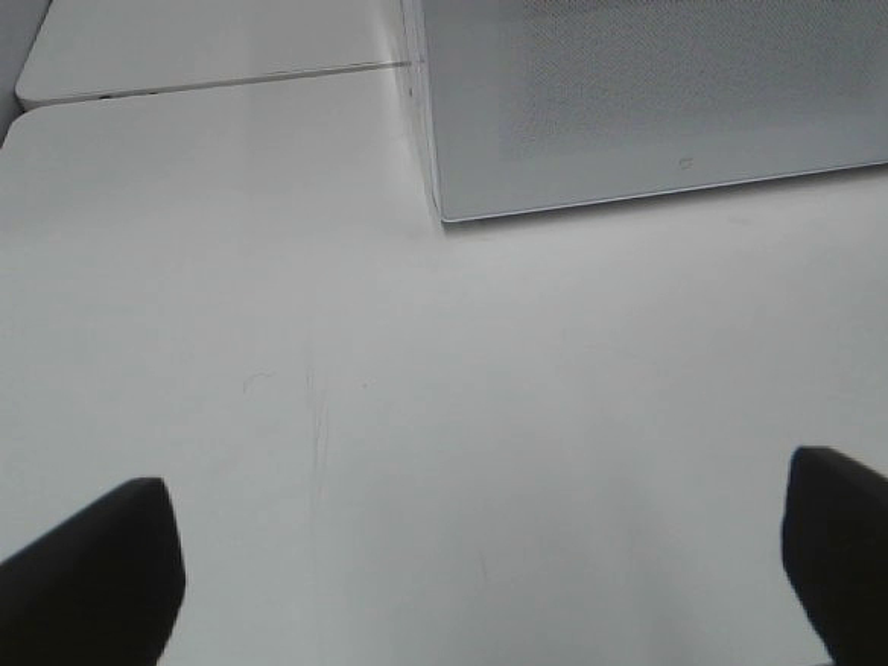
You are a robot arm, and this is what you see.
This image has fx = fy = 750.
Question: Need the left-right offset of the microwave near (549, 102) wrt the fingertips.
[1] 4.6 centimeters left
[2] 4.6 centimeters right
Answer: 2

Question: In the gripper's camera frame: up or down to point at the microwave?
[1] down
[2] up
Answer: 2

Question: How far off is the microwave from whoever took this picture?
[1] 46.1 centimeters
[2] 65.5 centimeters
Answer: 1

